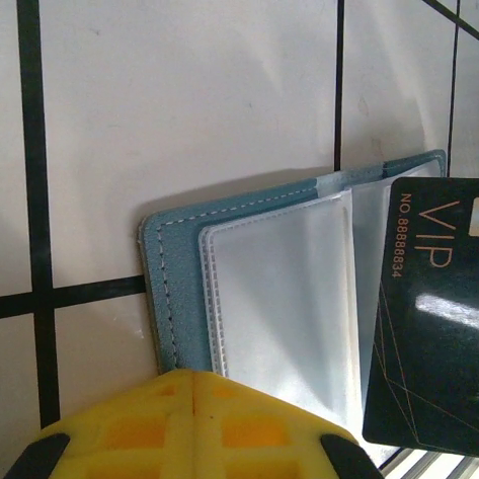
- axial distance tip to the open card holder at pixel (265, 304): 18 millimetres
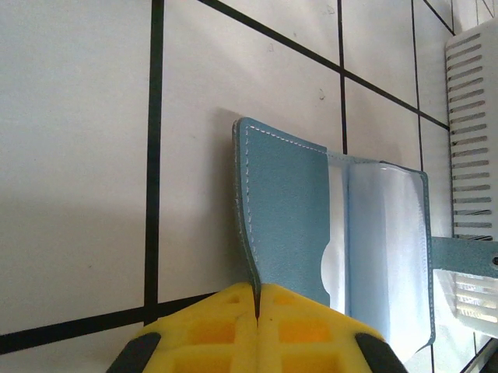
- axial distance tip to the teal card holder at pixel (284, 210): 24 millimetres
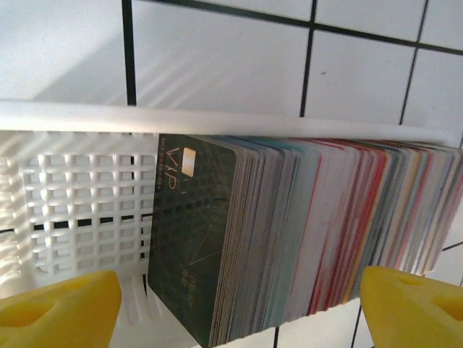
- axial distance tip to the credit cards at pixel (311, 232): 32 millimetres
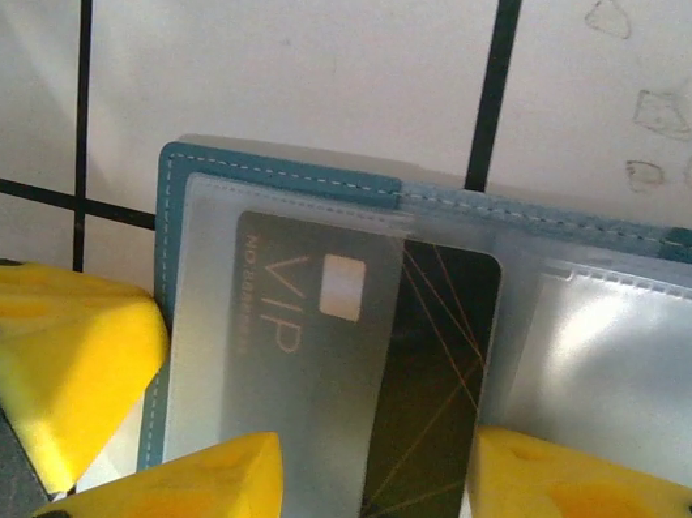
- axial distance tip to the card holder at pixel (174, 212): 39 millimetres
